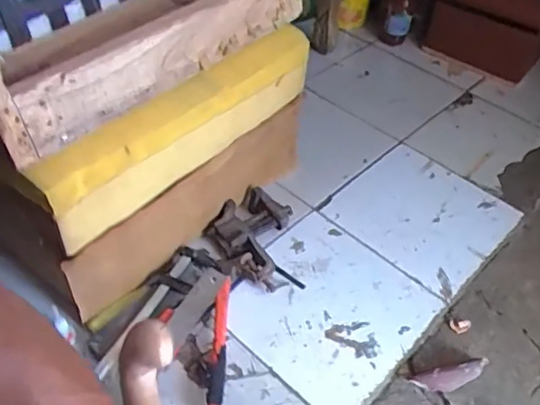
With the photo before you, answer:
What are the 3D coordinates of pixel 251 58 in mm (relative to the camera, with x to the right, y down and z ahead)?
(-27, -213, 800)

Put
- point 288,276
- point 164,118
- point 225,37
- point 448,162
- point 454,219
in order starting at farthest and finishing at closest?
point 448,162
point 454,219
point 288,276
point 225,37
point 164,118

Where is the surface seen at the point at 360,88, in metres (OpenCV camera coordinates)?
(0.223, -0.282, 1.335)

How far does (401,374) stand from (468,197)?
16.54 inches

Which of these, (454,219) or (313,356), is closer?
(313,356)

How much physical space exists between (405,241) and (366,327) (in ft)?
0.649

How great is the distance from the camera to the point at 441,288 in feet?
2.988

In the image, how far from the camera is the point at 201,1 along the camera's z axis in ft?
2.362

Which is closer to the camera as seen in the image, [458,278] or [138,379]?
[138,379]

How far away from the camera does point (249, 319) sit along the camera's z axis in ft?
2.745

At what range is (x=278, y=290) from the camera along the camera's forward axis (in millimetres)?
873

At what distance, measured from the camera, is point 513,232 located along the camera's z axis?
1021 millimetres

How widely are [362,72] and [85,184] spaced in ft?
2.926

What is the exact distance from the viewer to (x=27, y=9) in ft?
2.513

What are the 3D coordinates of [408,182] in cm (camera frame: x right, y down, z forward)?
(27.7, -3.9, 107.7)

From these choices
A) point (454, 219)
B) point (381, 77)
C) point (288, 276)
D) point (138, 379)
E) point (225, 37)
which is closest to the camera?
point (138, 379)

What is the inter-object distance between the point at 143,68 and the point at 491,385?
2.194ft

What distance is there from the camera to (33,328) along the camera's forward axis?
368 mm

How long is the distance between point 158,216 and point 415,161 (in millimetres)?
572

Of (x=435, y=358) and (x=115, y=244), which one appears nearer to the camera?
(x=115, y=244)

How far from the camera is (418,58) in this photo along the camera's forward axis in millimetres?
1403

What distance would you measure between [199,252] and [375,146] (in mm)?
624

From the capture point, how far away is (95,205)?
68.7 cm
